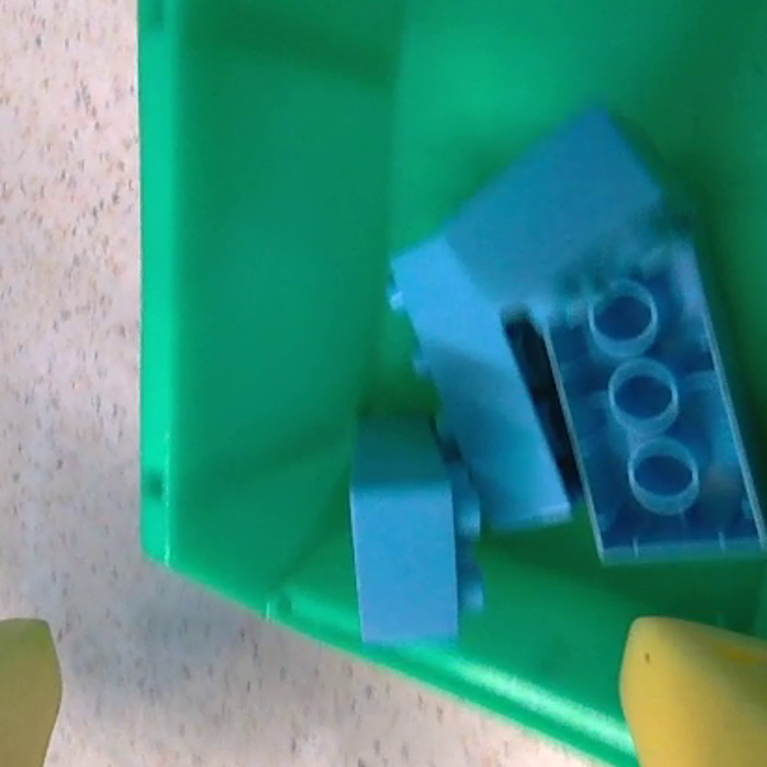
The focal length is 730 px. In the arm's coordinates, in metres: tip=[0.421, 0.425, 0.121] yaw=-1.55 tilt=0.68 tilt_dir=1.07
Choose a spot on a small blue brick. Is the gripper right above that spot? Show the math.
Small blue brick: pixel (409, 534)
Spot straight below the gripper: (532, 510)
Error right in the picture ≈ -0.013 m
Error up in the picture ≈ 0.000 m
Picture right, in the arm's axes = (cos(yaw), sin(yaw)) = (cos(-1.55), sin(-1.55)) = (0.021, -1.000)
Picture up, in the arm's axes = (-sin(yaw), cos(yaw)) = (1.000, 0.021)
Move = error right × picture right + error up × picture up = -0.013 × (0.021, -1.000) + 0.000 × (1.000, 0.021) = (0.000, 0.013) m
New position = tip + move = (0.421, 0.425) + (0.000, 0.013) = (0.421, 0.438) m
Distance to move = √(0.000² + 0.013²) = 0.013 m
Lined up (within 0.02 m)? 0.013 < 0.02, so yes
